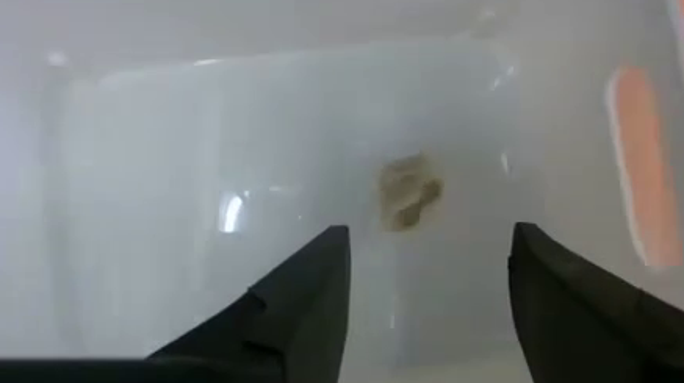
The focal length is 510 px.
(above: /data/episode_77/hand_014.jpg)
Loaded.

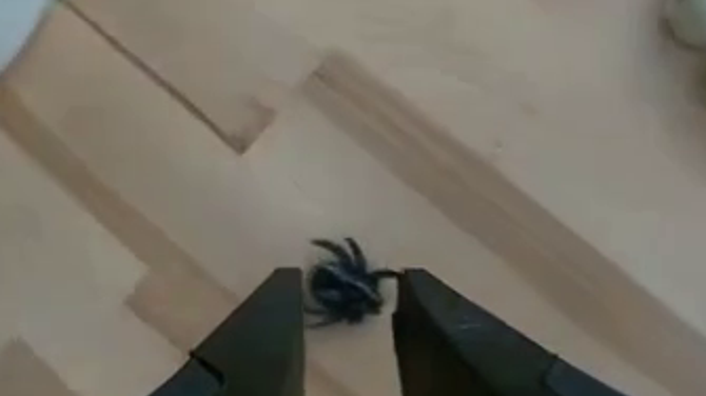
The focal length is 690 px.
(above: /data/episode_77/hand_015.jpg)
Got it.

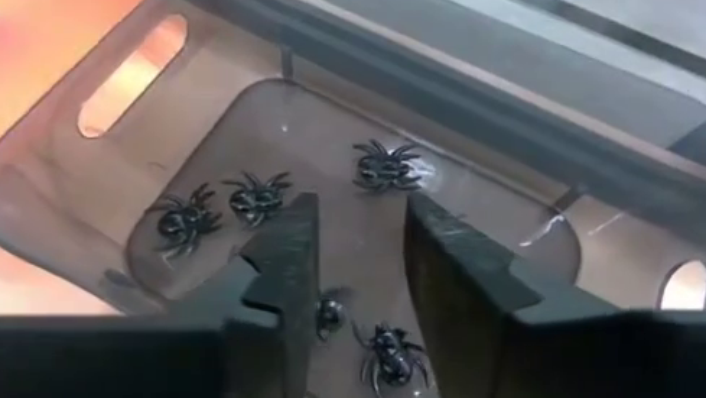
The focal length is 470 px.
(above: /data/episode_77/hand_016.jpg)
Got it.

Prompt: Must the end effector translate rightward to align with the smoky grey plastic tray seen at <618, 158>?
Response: Yep.

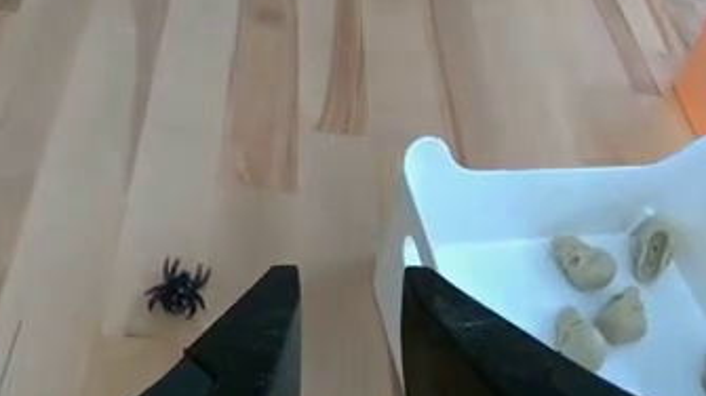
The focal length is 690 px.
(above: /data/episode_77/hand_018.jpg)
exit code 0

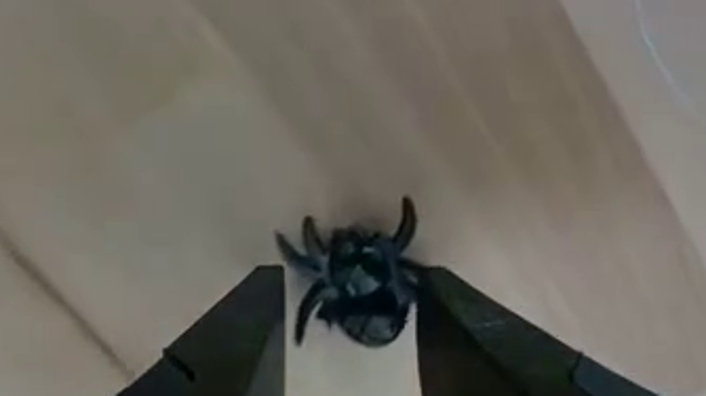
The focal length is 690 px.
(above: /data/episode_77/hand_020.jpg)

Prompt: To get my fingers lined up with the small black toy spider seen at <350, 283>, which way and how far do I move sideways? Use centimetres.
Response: 0.2 cm to the left.

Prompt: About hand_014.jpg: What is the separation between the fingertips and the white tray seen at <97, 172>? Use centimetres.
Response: Approx. 13.3 cm.

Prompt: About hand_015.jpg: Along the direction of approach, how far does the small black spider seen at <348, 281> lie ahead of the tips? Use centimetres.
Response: Approx. 7.8 cm.

